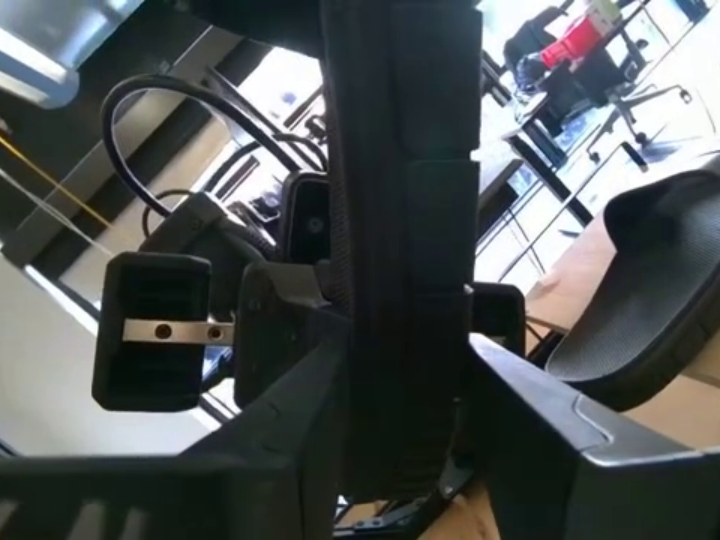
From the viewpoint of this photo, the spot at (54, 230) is 3.15 m away.
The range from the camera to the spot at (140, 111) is 3.16 m.
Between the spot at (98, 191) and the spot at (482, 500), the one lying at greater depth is the spot at (98, 191).
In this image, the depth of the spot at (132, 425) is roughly 3.06 m.
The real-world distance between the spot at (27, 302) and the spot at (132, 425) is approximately 0.99 m.
